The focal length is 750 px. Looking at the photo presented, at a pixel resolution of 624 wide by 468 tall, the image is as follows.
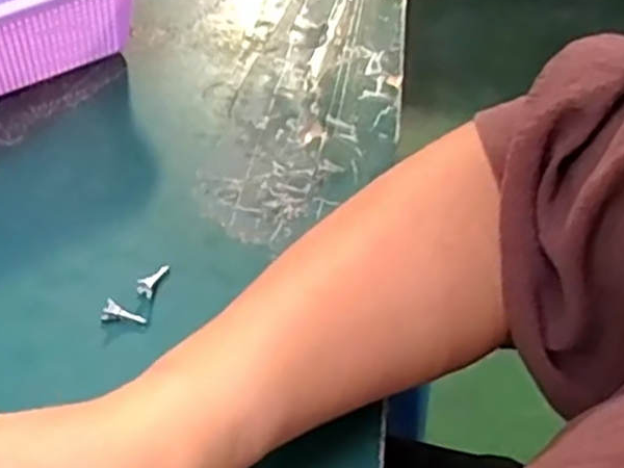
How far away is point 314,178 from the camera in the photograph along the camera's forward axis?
41.0 cm

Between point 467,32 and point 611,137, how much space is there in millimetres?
1303

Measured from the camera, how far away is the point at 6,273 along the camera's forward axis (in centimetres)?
36.2

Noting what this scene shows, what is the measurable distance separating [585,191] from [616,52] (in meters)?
0.067

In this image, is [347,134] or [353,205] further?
[347,134]

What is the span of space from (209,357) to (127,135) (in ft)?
0.708

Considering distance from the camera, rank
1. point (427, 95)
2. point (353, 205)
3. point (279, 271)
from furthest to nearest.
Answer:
point (427, 95)
point (353, 205)
point (279, 271)

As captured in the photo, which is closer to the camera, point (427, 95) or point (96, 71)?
point (96, 71)

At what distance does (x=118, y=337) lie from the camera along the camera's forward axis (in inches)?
13.40

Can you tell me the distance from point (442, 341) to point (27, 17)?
28.0 centimetres

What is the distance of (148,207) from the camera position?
0.395m

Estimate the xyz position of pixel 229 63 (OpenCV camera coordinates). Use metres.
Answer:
(-0.052, -0.105, 0.472)

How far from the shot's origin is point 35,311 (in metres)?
0.349

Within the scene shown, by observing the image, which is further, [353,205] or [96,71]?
[96,71]

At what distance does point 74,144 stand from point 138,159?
0.040 meters

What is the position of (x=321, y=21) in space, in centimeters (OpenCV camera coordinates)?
(0.4, -13.5, 50.0)

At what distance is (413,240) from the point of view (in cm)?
30.2

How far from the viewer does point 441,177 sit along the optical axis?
1.066 ft

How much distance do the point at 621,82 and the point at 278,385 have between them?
171mm

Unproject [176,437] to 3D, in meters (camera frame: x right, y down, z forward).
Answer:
(-0.042, 0.063, 0.227)

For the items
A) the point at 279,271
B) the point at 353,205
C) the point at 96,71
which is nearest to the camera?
the point at 279,271

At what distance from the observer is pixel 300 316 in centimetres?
26.8

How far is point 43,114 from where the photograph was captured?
0.436 meters
